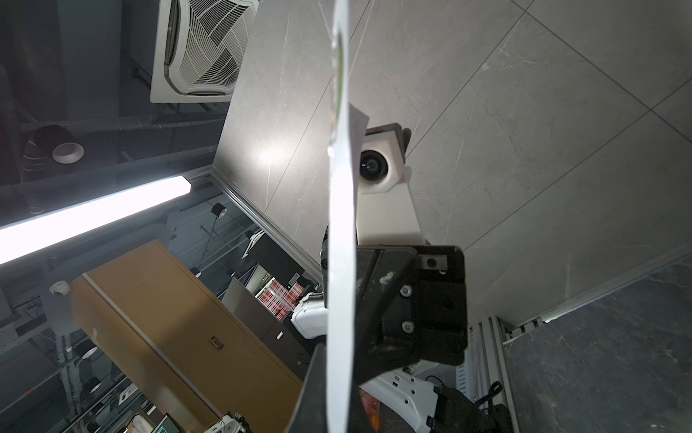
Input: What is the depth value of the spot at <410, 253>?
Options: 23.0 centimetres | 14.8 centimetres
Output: 14.8 centimetres
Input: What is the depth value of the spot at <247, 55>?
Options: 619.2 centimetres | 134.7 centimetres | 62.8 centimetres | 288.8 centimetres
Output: 62.8 centimetres
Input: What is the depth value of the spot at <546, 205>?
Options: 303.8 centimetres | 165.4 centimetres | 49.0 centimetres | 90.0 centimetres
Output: 49.0 centimetres
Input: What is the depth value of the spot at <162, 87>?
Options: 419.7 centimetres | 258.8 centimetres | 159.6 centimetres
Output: 159.6 centimetres
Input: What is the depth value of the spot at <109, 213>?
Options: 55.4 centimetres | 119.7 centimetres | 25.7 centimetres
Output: 55.4 centimetres
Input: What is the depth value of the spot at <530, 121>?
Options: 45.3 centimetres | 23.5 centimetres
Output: 45.3 centimetres
